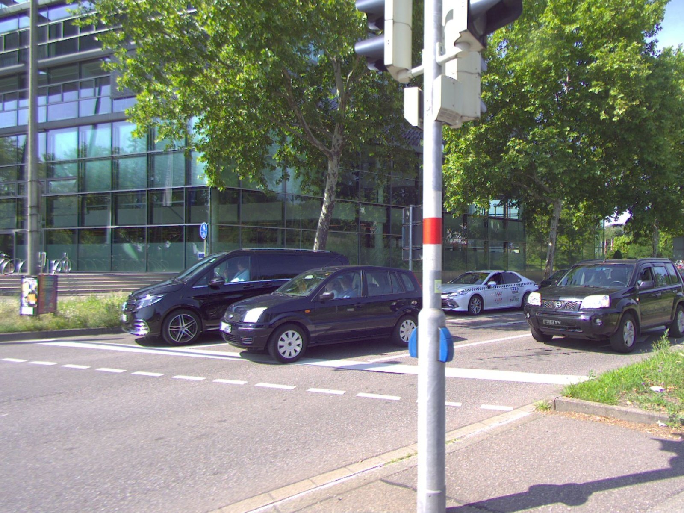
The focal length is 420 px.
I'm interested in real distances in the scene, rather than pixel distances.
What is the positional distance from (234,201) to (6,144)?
16226mm

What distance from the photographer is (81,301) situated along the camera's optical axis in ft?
39.7

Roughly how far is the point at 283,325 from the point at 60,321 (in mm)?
6335

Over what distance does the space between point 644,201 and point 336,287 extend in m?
37.8

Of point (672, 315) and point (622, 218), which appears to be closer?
point (672, 315)

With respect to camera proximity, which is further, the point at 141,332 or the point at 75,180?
the point at 75,180

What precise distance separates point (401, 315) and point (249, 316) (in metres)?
2.95

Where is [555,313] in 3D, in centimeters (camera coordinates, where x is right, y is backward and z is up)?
(389, -740, -101)

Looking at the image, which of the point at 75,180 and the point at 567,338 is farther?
the point at 75,180

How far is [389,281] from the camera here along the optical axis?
838 centimetres

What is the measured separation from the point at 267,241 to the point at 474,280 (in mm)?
45114

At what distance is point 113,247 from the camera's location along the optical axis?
4084 centimetres

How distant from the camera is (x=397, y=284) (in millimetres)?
8068

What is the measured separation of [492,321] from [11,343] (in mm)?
10286

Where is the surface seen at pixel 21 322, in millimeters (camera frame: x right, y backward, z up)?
(-6838, -9535, -1372)

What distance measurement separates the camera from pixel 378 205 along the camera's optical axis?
3607 centimetres

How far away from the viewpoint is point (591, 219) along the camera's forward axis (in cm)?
3068

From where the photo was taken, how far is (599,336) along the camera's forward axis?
8.00 metres

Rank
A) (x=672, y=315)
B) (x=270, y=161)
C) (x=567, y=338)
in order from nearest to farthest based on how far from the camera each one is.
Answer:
1. (x=567, y=338)
2. (x=672, y=315)
3. (x=270, y=161)

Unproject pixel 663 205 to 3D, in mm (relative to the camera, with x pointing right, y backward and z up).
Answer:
(25861, -32130, 3960)

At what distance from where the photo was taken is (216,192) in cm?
2853

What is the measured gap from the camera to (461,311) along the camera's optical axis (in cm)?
1275

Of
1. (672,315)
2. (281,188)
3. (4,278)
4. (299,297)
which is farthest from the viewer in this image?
(281,188)
